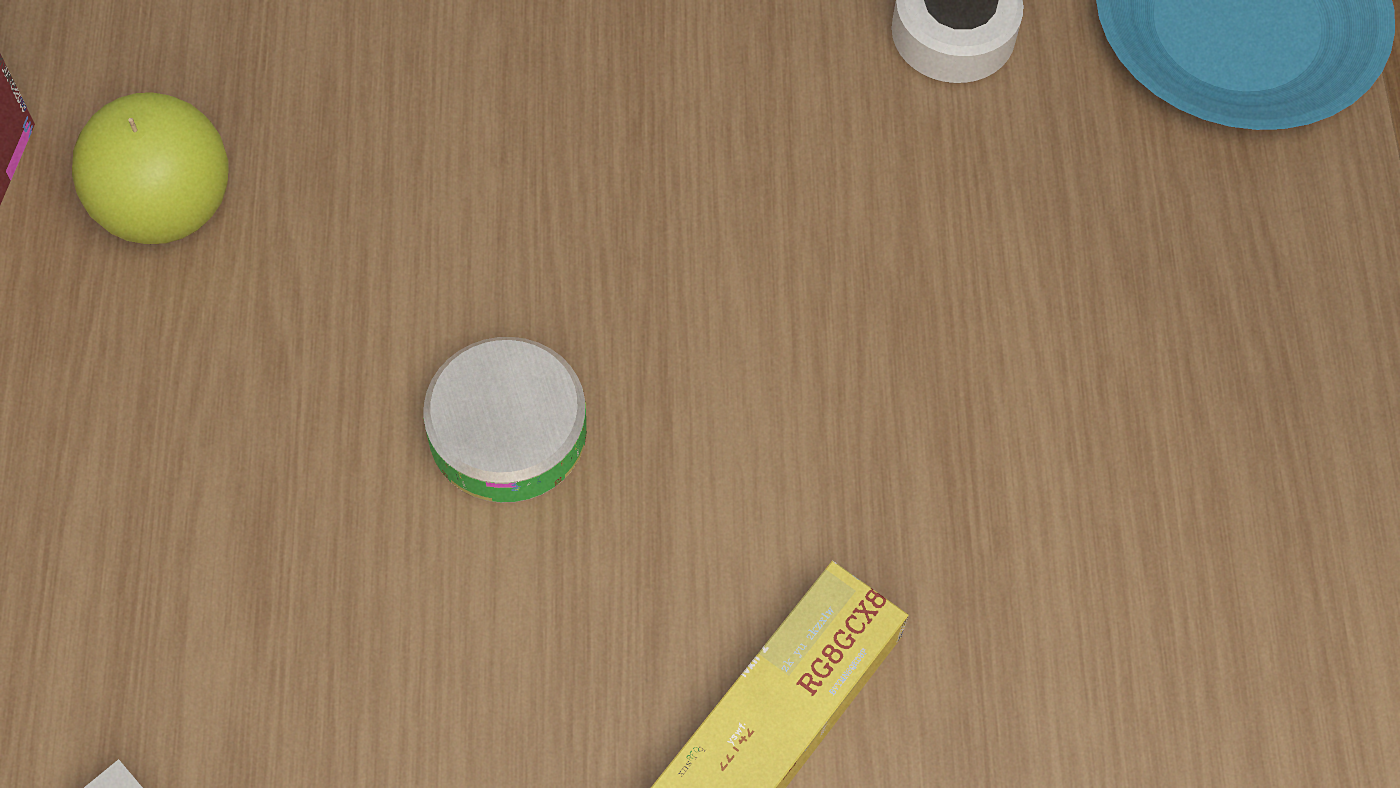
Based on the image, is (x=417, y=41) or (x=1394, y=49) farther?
(x=1394, y=49)

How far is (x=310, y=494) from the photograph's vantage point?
1.087 metres

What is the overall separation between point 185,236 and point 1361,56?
0.687 meters

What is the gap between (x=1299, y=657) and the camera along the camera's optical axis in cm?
105.9

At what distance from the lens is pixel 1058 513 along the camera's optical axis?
1092 millimetres

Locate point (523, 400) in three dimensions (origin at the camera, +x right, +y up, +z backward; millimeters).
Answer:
(-93, -3, -1075)

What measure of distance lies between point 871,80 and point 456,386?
0.321 metres

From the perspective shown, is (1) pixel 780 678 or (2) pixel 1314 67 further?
(2) pixel 1314 67

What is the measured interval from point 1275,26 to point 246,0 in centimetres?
61.6

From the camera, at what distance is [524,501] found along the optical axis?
1.088 m

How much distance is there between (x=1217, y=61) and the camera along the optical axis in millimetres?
1216

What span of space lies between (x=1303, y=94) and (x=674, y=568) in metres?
0.471

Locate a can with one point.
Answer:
[505,419]

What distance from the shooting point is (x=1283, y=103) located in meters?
1.195

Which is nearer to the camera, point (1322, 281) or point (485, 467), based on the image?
point (485, 467)

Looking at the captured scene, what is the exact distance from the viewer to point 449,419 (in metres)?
1.069

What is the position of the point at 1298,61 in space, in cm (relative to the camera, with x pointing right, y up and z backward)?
(35.6, 19.8, -121.7)

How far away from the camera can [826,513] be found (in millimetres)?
1089
